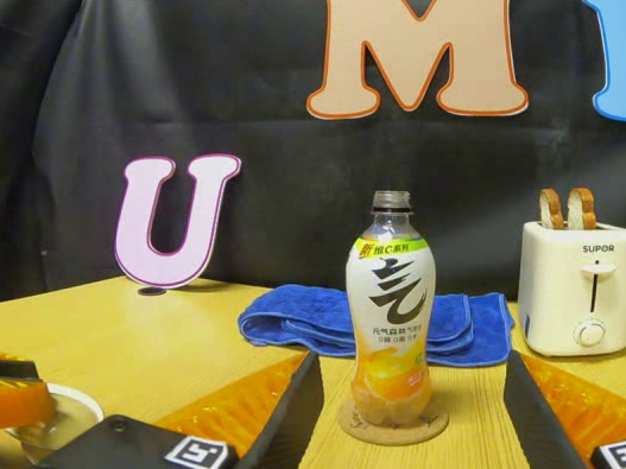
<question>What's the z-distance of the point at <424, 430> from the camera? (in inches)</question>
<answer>Estimated at 10.1 in.</answer>
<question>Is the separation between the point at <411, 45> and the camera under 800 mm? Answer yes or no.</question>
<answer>yes</answer>
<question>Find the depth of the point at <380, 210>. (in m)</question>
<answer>Roughly 0.255 m.</answer>
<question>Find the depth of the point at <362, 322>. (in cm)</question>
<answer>About 25.0 cm.</answer>
